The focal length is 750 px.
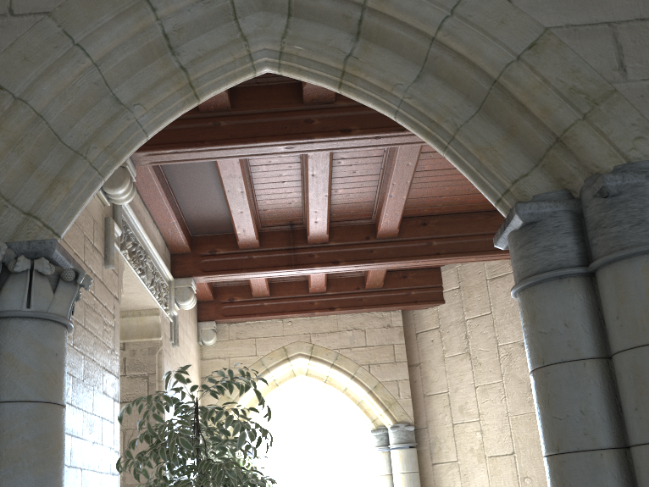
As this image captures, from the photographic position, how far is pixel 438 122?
2267 mm

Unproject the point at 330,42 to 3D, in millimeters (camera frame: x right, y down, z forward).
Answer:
(16, -614, 2341)

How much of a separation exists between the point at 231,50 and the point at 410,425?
5.80 metres

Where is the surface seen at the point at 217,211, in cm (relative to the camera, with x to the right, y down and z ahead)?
(-86, -26, 598)

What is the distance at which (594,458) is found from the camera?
190 centimetres

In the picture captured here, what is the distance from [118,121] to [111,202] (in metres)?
2.28

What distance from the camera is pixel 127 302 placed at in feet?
17.9

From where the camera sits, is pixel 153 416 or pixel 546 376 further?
pixel 153 416

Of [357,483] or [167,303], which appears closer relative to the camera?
[167,303]

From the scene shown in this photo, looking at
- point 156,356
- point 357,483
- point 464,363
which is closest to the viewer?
point 156,356

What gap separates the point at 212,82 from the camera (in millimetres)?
2352

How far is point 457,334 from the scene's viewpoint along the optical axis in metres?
7.59

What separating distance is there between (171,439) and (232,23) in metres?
1.62

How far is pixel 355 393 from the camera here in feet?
25.3

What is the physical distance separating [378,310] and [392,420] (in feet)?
3.72

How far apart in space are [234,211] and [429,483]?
3668 mm

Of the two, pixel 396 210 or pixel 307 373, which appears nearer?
pixel 396 210

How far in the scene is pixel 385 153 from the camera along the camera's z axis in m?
5.31

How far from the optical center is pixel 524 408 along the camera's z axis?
692cm

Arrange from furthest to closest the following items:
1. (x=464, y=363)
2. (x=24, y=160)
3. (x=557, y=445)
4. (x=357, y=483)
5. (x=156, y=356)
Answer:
(x=357, y=483) → (x=464, y=363) → (x=156, y=356) → (x=24, y=160) → (x=557, y=445)

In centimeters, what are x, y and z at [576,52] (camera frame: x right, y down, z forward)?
(70, -53, 215)

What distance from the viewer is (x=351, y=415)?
9334mm

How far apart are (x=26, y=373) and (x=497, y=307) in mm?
5921
